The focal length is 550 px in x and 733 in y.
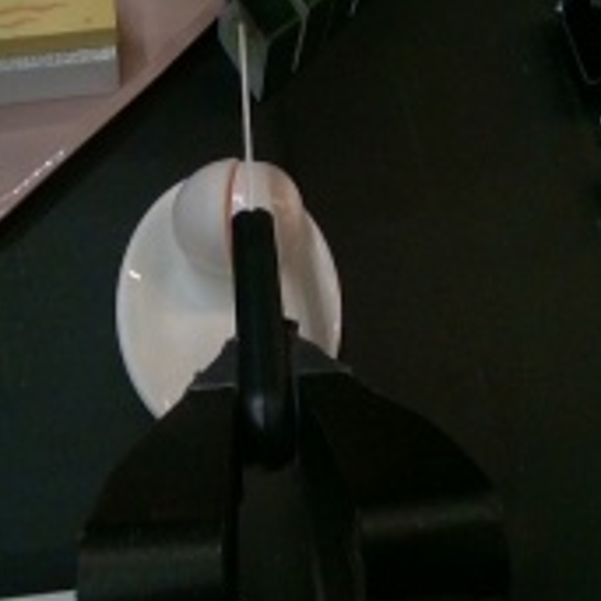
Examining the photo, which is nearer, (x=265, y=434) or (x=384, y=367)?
(x=265, y=434)

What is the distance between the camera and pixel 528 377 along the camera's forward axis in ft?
0.878

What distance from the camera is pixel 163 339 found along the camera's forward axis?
231mm

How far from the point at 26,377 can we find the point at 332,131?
170 millimetres

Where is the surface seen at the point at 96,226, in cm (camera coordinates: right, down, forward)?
(-9.5, -2.6, 24.9)

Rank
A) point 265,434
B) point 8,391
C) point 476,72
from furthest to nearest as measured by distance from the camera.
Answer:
point 476,72 → point 8,391 → point 265,434

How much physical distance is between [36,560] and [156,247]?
0.107 metres

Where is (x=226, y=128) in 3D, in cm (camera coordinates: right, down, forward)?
(-3.7, -6.5, 27.3)

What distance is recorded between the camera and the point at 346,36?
0.299m

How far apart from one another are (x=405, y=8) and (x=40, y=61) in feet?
0.641

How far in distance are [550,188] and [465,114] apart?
0.052 m

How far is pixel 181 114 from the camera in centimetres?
27.1

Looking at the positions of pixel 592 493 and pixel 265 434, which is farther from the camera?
pixel 592 493

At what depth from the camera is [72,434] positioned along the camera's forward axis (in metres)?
0.226

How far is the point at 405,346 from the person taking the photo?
0.856 ft

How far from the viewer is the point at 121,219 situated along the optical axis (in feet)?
0.828

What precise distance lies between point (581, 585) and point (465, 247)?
0.122 m

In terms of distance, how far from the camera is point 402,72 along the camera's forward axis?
29.9cm

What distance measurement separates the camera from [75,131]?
252 millimetres

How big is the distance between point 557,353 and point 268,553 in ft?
0.506

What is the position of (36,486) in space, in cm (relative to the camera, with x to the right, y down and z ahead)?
(-10.8, 5.8, 21.9)

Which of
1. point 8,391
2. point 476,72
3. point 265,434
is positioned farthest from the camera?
point 476,72

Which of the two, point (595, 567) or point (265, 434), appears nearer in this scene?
point (265, 434)
